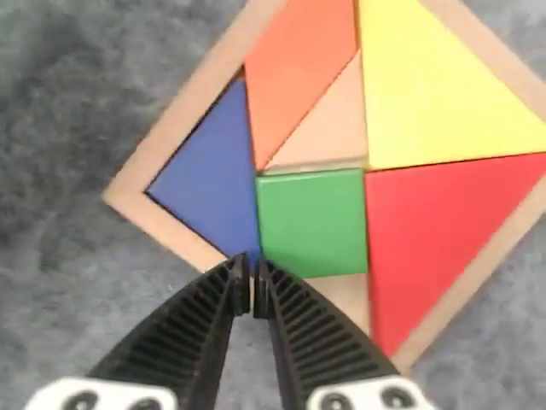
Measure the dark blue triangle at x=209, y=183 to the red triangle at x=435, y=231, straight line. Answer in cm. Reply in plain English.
That's roughly 7.6 cm.
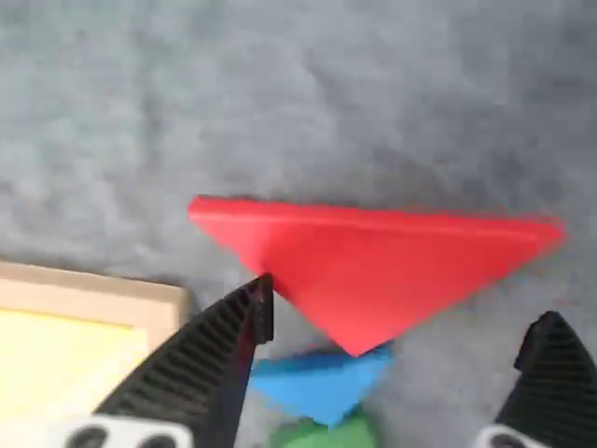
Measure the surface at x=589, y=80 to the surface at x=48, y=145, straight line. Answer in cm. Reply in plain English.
That's roughly 12.8 cm.
